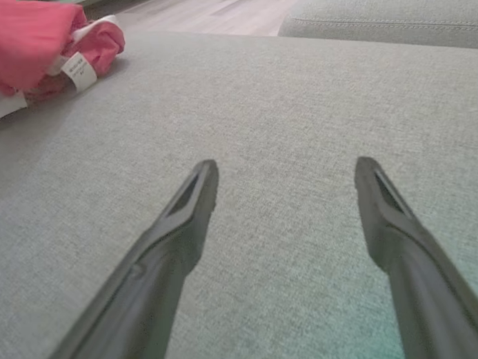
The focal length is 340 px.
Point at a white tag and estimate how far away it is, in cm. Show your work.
Position in the image: (76, 68)
Opposite edges: (70, 59), (89, 85)
Span in the image = sqrt((89 - 70)^2 + (85 - 59)^2) = 32 px
Actual span ≈ 2.8 cm
Distance = focal length * actual span / span in the image = 340 * 2.8 / 32 = 29.7 cm
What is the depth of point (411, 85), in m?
0.232
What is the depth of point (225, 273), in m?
0.138
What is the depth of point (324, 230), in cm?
14.6
